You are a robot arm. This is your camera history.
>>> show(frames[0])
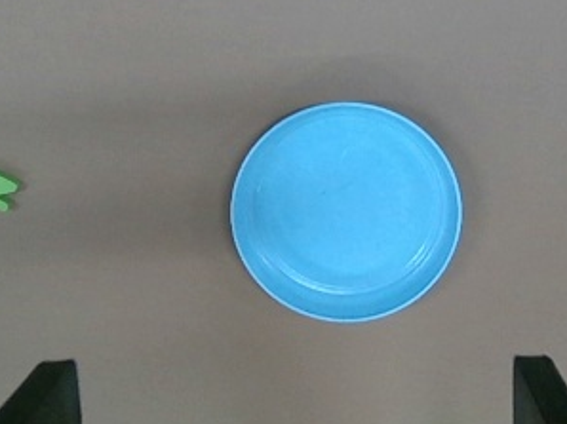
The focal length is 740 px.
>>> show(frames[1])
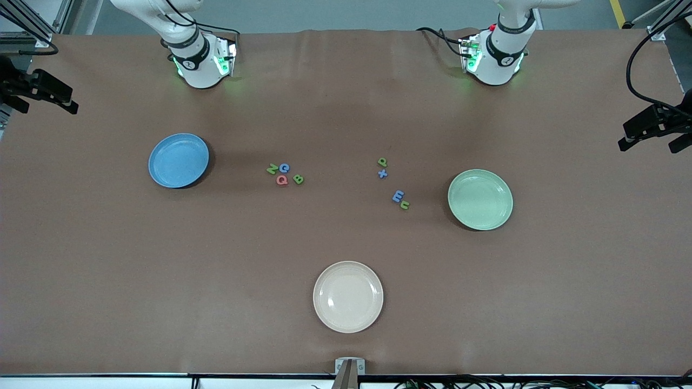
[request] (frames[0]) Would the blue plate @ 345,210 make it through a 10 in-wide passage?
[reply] yes
